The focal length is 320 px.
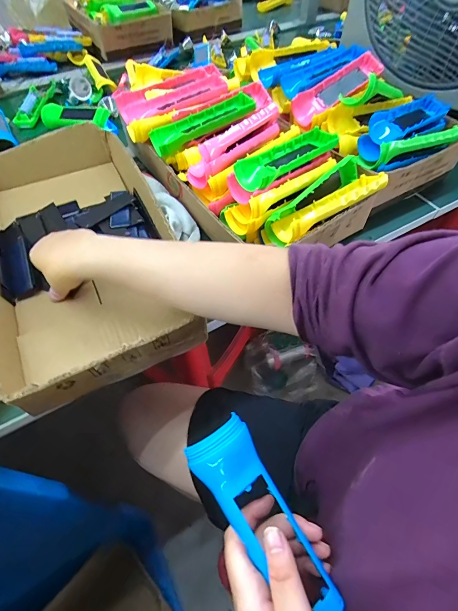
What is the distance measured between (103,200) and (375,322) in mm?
455

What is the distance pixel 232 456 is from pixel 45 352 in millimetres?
258

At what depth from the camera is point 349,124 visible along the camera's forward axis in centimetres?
50.9

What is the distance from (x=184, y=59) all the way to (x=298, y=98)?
0.65 metres

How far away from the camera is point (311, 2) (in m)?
1.02

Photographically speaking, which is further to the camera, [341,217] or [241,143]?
[241,143]

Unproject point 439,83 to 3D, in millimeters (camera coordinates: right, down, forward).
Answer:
(392, -414, 602)

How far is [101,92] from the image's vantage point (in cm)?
77.0

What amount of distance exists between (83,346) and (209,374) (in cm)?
67.0

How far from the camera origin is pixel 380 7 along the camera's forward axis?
57.9 centimetres

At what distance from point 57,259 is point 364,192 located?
36.8 cm

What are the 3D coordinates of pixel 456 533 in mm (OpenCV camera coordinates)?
(127, 126, 180)

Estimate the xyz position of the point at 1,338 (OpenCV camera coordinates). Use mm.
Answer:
(-246, 35, 350)

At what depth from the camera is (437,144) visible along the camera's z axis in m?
0.47

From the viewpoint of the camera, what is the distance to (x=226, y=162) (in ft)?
1.41

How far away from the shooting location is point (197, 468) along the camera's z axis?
233 mm

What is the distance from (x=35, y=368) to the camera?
1.168 feet

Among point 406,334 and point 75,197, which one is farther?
point 75,197

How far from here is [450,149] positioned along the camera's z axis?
18.41 inches

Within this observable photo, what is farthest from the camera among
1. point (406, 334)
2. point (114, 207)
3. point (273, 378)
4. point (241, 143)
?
point (273, 378)

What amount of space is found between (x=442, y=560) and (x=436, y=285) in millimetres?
157

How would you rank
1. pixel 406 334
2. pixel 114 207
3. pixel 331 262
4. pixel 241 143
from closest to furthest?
1. pixel 406 334
2. pixel 331 262
3. pixel 241 143
4. pixel 114 207

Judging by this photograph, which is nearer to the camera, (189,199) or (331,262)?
(331,262)
